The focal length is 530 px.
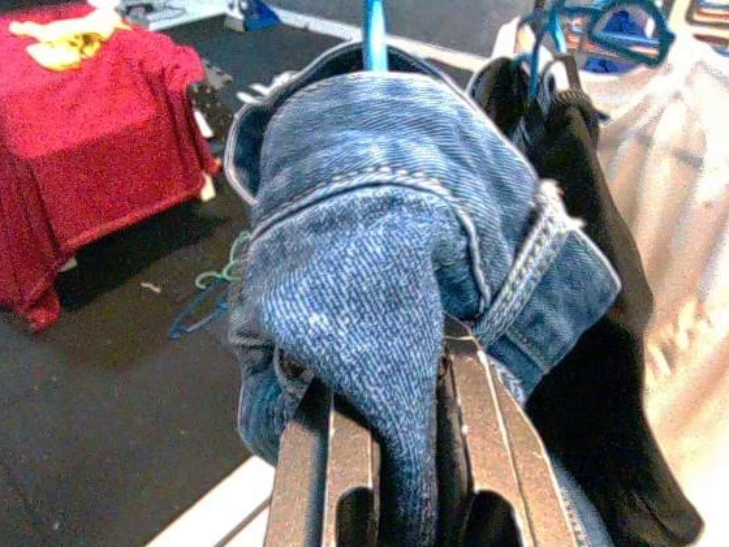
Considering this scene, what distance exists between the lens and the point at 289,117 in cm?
11.0

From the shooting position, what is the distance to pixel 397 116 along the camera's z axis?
0.339ft

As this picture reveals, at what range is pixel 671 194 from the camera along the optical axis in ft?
1.207

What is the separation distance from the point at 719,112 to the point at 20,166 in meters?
1.118

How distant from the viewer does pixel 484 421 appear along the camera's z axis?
7.2 centimetres

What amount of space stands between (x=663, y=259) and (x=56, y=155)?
1.079m

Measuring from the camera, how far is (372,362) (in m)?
0.073

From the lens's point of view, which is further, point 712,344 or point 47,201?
point 47,201

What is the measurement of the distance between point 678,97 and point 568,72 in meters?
0.144

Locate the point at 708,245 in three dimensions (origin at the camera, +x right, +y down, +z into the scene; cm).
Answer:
(22.7, -1.9, 35.0)

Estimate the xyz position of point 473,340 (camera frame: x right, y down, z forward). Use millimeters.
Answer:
(18, 11, 87)

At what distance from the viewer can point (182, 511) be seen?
0.911 metres

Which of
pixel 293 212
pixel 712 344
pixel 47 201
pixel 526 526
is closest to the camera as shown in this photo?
pixel 526 526

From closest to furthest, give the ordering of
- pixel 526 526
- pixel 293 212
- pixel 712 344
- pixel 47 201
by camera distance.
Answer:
pixel 526 526 < pixel 293 212 < pixel 712 344 < pixel 47 201

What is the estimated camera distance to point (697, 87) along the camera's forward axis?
0.348 m

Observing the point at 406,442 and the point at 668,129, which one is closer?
the point at 406,442

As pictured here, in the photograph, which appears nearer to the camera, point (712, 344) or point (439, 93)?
point (439, 93)

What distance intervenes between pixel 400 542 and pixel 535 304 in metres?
0.069

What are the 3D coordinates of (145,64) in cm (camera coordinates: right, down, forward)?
(-47.6, -45.3, 113.3)

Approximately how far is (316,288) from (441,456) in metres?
0.029

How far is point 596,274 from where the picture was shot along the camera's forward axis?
13.1 centimetres

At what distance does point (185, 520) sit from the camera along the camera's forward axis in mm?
903
